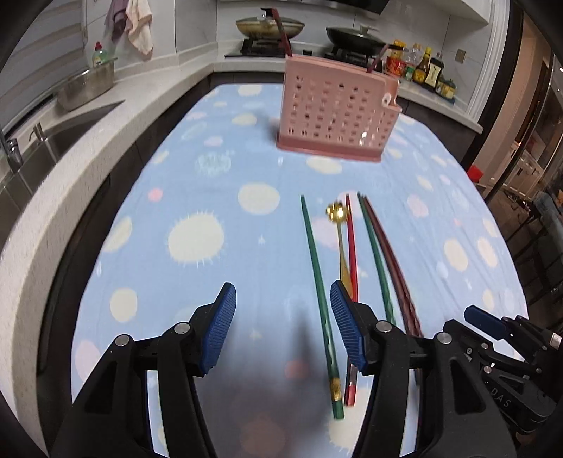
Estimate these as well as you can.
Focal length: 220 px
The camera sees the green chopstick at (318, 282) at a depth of 19 cm.
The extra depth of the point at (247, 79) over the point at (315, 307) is 46 cm.
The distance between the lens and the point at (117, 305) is 15 cm.
